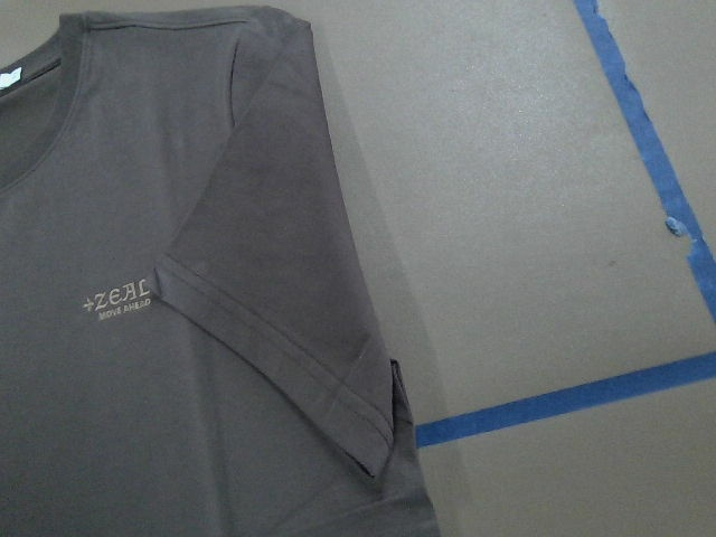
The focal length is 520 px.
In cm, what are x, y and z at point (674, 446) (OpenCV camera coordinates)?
(12.8, 7.3, 21.0)

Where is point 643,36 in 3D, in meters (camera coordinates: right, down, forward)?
(0.138, -0.112, 0.251)

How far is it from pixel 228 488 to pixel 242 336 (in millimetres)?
75

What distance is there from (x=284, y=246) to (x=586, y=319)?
154 mm

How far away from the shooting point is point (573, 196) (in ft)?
0.798

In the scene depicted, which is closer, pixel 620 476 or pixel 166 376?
pixel 620 476

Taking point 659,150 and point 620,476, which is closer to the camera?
point 620,476

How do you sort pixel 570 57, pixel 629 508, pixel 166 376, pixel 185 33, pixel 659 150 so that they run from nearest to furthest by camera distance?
pixel 629 508
pixel 659 150
pixel 570 57
pixel 166 376
pixel 185 33

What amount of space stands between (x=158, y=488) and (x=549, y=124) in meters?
0.271

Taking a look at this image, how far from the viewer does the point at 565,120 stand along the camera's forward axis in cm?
25.2

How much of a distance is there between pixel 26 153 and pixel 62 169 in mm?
37

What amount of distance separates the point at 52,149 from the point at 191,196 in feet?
0.392

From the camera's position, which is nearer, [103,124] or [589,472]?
[589,472]

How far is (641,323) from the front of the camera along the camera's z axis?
223mm

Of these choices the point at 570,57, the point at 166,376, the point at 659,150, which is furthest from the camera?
the point at 166,376

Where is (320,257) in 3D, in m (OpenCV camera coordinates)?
(-0.020, -0.005, 0.272)

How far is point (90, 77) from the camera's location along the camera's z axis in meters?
0.348

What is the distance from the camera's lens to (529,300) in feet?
0.783

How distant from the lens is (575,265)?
23.6cm

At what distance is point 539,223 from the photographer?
0.245 metres

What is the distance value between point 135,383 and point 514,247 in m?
0.214

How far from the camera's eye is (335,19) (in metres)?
0.304

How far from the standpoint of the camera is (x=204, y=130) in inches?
12.27
